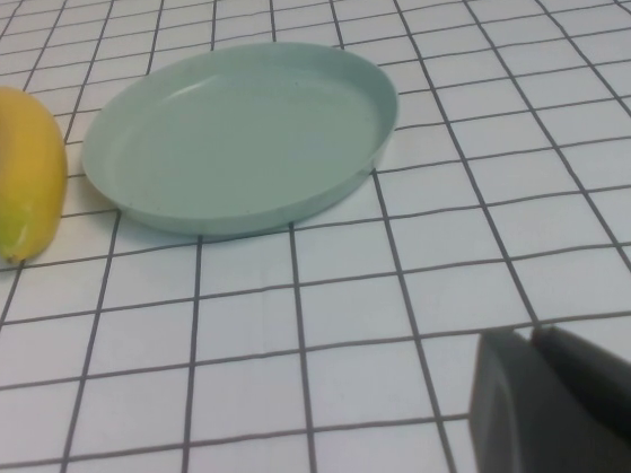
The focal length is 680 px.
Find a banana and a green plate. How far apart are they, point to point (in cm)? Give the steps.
Banana: at (27, 172), depth ≈ 34.9 cm
Green plate: at (236, 133), depth ≈ 39.7 cm
Gap in the image plane ≈ 10.9 cm
Depth gap = 39.7 - 34.9 = 4.8 cm
Straight-line distance = √(gap in the image plane² + depth gap²) = √(10.9² + 4.8²) = 11.9 cm
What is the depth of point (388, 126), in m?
0.364
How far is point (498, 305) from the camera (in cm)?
27.9
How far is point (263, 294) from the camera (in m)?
0.304
